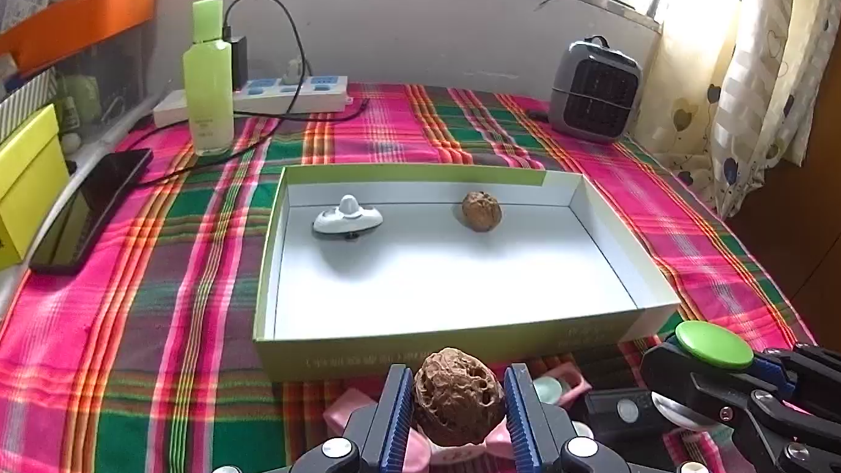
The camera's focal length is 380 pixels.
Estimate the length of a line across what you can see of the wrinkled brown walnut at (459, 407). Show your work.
Actual size: about 2.9 cm
Edges: (459, 350), (459, 445)
Size in pixels = 445 - 350 = 95 px
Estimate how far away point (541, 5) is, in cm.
52.1
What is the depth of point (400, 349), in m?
0.16
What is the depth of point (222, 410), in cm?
14.8
